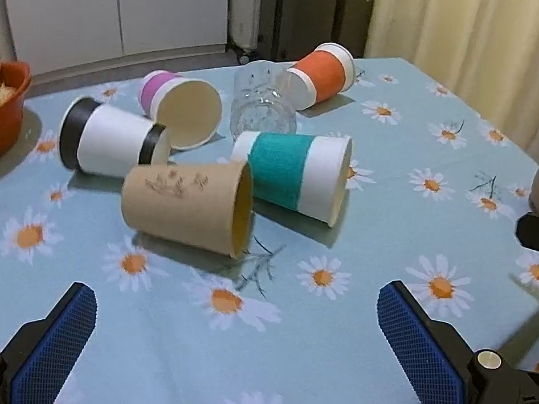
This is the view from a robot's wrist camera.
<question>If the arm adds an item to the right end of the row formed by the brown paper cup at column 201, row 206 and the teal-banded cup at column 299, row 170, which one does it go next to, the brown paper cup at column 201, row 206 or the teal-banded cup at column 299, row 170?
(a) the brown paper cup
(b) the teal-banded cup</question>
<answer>(b)</answer>
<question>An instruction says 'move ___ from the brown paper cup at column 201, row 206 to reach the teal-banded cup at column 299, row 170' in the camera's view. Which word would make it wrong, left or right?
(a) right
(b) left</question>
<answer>(b)</answer>
